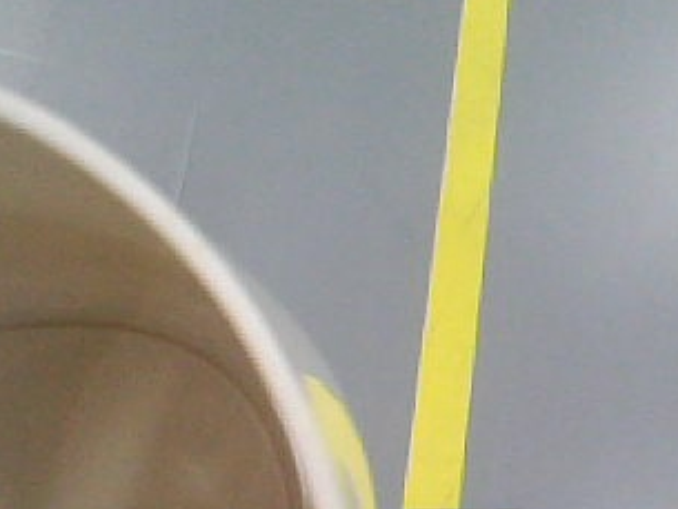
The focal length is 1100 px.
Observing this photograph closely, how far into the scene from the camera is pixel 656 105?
1387mm

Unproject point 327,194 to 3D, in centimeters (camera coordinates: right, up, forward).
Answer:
(-1.4, 7.7, 141.6)

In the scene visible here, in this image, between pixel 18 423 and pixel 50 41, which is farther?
pixel 50 41

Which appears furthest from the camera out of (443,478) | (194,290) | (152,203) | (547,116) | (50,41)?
(50,41)

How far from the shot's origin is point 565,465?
108.1 centimetres

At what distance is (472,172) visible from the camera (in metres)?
1.384

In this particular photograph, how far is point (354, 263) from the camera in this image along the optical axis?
1.356m

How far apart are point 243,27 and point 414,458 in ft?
2.354

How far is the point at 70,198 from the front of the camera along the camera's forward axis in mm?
157

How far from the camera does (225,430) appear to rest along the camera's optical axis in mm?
201

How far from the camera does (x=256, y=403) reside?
0.198 m

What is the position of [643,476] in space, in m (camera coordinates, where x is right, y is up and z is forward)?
(0.305, -0.223, 1.091)

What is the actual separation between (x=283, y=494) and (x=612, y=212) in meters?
1.181

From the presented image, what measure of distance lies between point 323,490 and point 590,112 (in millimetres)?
1307

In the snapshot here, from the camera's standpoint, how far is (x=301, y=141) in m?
1.459

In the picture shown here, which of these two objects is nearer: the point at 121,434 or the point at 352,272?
the point at 121,434

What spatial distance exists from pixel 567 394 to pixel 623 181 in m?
0.361

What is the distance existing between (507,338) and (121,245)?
95.2cm

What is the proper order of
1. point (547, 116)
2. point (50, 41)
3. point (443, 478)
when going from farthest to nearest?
point (50, 41)
point (547, 116)
point (443, 478)

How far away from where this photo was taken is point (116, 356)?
0.203 meters

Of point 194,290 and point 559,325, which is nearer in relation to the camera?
point 194,290

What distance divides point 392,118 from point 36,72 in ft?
1.683

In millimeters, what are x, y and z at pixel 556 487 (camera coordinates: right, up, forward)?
(217, -233, 1082)
